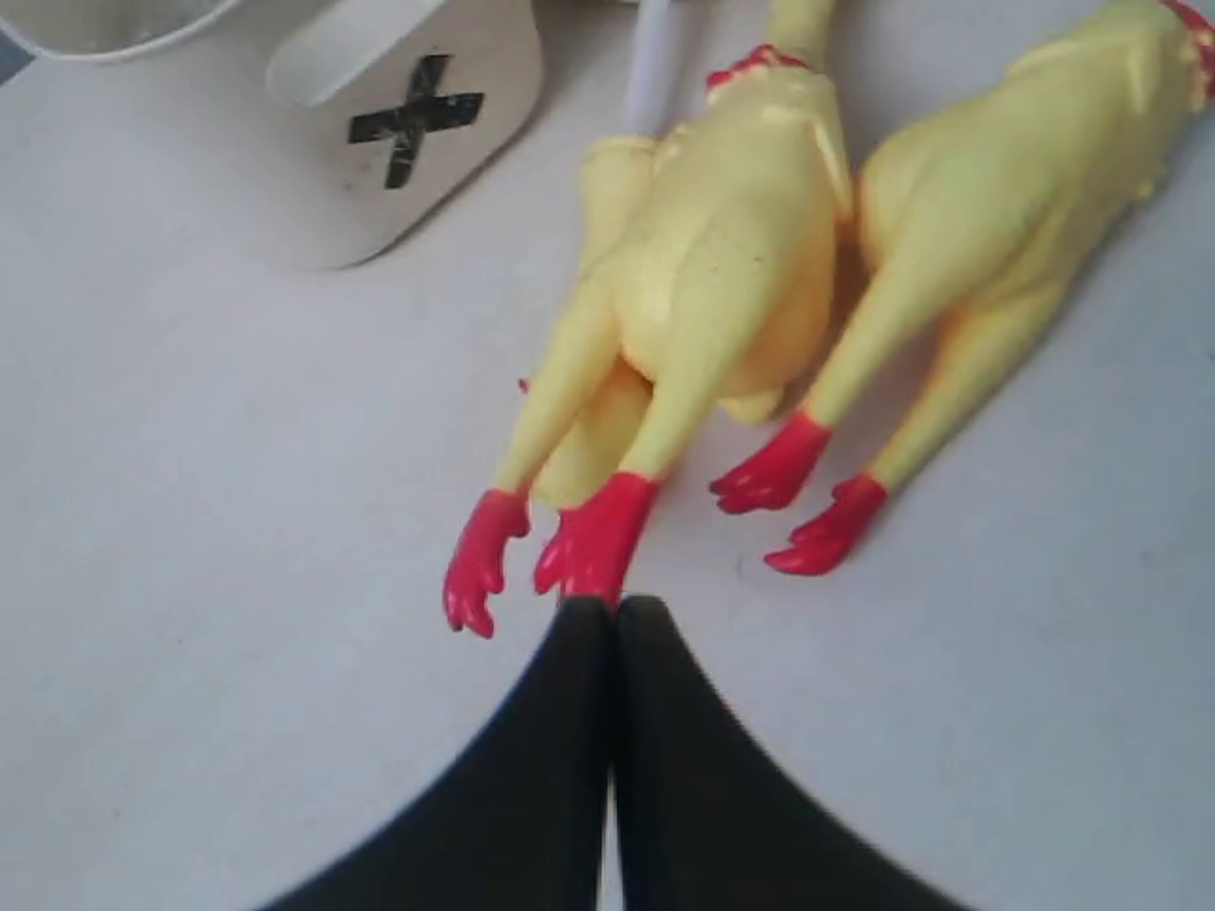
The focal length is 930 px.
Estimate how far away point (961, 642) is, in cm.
30.4
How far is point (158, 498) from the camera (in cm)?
38.3
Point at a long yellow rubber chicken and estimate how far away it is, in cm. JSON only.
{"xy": [990, 200], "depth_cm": 28.0}
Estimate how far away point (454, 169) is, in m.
0.40
